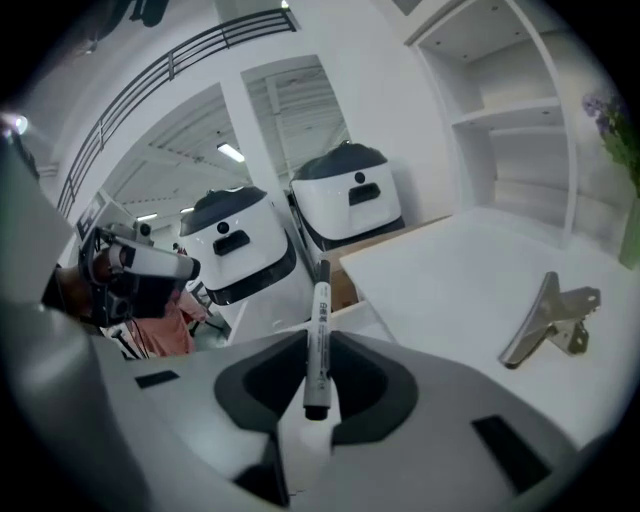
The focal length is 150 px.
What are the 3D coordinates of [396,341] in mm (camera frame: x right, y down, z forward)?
(74, 84, 130)

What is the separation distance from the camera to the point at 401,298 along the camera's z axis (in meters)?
0.176

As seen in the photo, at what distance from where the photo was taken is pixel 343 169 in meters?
0.592

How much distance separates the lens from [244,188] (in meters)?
0.639

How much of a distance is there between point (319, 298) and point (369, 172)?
26.85 inches

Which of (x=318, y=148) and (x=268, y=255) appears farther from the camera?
(x=318, y=148)

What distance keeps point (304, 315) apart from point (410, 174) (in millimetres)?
1031

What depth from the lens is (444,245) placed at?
9.45 inches

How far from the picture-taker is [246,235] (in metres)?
0.641

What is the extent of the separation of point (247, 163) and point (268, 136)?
228.9cm

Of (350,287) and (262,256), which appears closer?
(350,287)

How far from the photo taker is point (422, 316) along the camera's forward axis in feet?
0.468

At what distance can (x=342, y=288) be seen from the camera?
0.483m

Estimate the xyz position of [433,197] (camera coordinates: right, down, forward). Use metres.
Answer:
(0.562, -0.305, 0.632)

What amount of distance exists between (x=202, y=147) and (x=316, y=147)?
2.737 meters

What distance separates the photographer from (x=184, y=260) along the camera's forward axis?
4.77 inches

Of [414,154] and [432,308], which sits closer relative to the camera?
[432,308]

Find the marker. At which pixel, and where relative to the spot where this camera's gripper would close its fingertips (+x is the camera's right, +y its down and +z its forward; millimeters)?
(318, 336), offset (4, 8, 2)
